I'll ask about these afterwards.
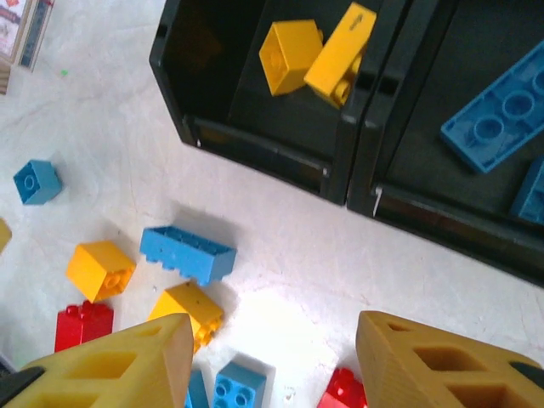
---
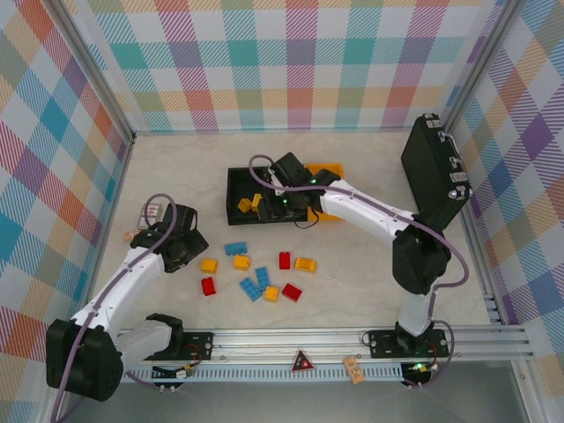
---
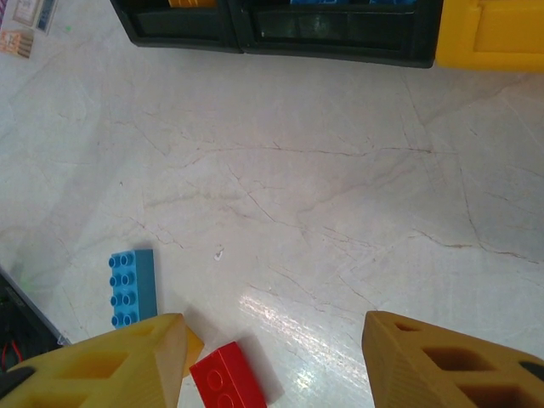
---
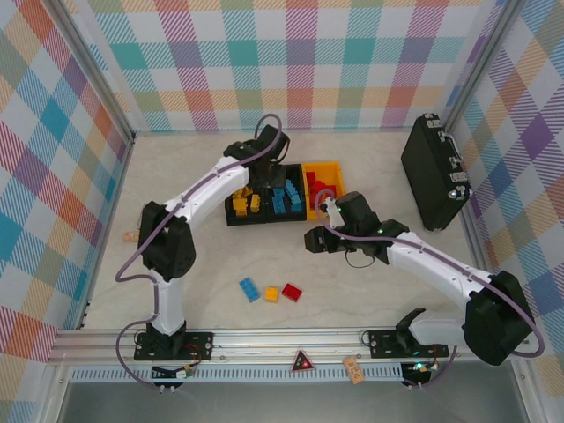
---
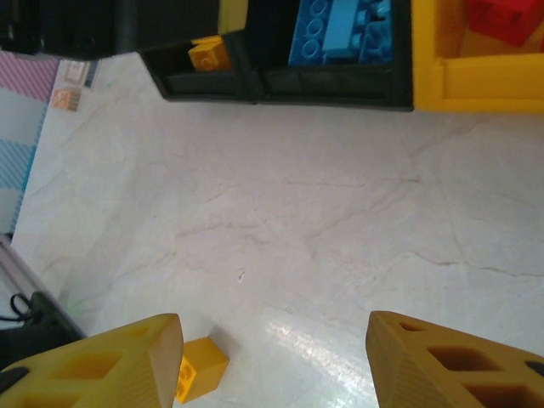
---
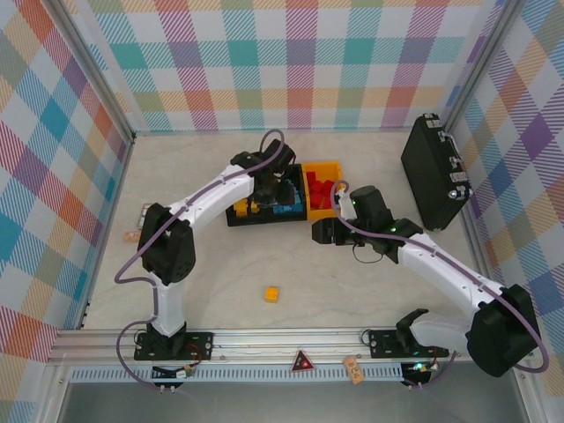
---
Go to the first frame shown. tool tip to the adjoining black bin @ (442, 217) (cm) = 10.7
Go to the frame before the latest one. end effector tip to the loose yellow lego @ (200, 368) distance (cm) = 19.6
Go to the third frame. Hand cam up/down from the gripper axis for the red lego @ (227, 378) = down
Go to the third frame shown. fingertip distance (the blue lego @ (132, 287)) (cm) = 21.6
